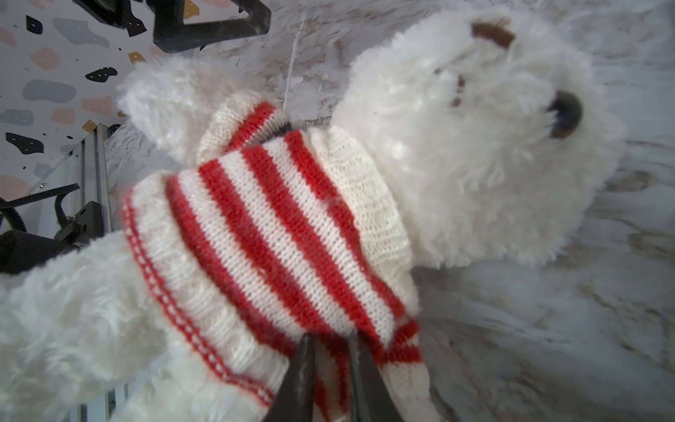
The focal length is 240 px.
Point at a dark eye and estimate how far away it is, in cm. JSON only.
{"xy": [568, 109], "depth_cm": 7.8}
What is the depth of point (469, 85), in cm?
7.4
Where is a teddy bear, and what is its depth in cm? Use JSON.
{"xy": [458, 164], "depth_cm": 8.0}
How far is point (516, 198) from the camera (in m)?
0.087
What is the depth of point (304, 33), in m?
0.309
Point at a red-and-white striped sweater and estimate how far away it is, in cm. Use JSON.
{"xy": [261, 264], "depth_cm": 8.5}
